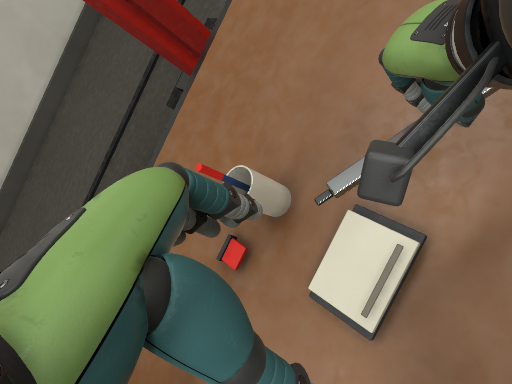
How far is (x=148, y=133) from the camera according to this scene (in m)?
2.619

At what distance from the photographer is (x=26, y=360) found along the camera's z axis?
6.2 centimetres

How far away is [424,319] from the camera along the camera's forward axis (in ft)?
1.560

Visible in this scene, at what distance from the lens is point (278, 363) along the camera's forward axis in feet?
0.417

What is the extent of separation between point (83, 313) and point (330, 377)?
556 mm

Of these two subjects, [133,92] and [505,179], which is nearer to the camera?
[505,179]

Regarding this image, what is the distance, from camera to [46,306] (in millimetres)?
70

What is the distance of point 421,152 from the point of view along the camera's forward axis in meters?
0.141

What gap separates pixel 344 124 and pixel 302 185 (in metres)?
0.141

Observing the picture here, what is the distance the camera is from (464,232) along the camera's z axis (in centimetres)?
47.3

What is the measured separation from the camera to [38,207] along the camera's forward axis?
138.48 inches

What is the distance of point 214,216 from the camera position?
0.181m

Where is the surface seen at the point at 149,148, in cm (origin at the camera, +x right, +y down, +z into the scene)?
(-82.5, -33.7, 255.7)

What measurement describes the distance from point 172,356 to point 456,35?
0.196m

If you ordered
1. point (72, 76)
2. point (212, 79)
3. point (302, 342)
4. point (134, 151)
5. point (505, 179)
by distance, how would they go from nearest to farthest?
point (505, 179)
point (302, 342)
point (212, 79)
point (134, 151)
point (72, 76)

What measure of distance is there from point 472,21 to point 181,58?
191.2 cm

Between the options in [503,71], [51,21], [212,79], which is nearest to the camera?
[503,71]

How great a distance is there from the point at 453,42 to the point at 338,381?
512mm

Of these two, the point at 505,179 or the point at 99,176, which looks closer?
the point at 505,179

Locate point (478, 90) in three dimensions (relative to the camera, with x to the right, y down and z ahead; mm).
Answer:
(97, -44, 144)

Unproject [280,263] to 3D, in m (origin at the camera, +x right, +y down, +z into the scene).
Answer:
(0.047, 0.138, 0.637)

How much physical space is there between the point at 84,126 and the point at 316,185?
3356mm

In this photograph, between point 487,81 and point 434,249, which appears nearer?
point 487,81
